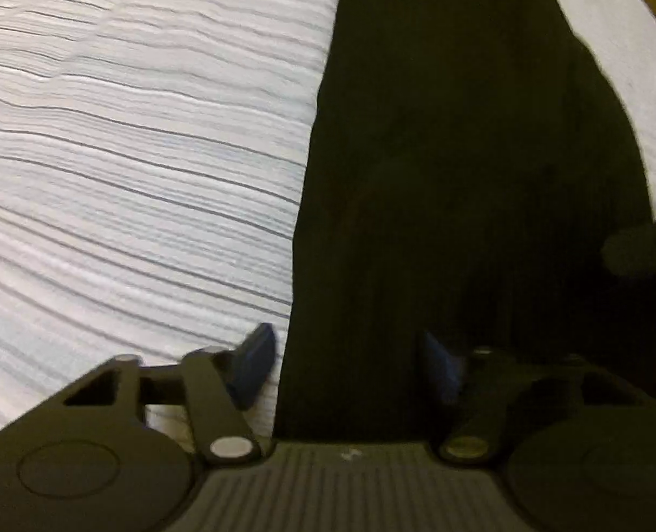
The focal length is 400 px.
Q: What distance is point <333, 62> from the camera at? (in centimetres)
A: 19.8 cm
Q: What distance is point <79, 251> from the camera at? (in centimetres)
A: 14.8 cm
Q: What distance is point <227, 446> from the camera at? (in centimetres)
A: 6.8 cm
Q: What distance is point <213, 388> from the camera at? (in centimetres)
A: 8.8 cm
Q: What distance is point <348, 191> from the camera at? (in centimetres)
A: 17.3 cm
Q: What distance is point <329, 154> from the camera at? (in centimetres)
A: 17.9 cm
